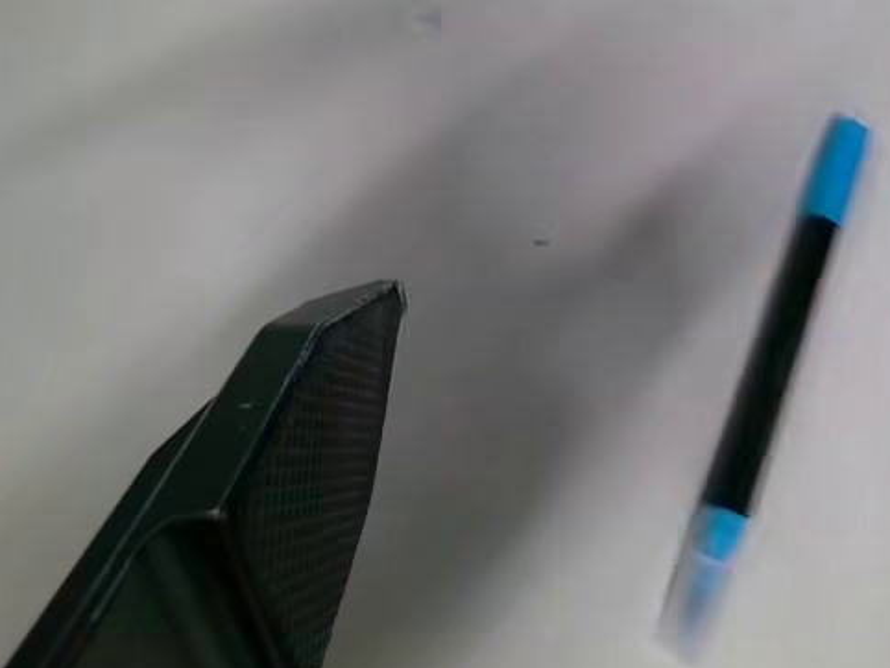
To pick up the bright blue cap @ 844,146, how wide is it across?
around 0.5 inches
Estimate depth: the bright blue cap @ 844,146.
around 8.8 inches
